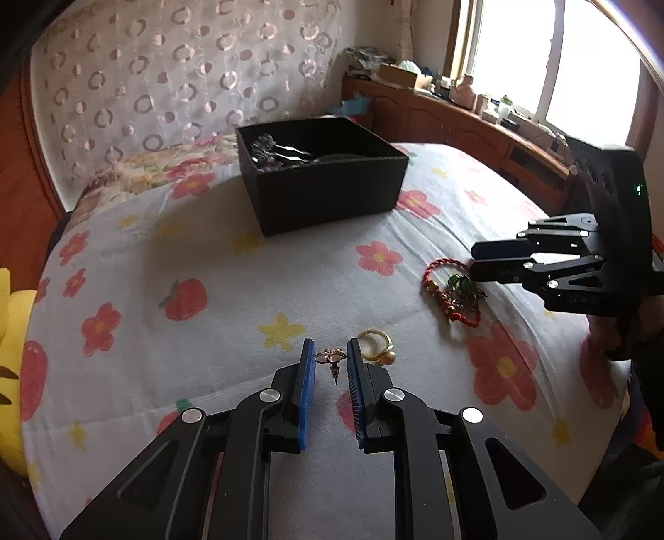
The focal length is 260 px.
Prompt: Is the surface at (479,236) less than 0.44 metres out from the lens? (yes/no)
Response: yes

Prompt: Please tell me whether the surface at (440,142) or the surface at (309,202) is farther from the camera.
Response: surface at (440,142)

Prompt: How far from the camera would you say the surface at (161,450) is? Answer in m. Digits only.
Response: 0.05

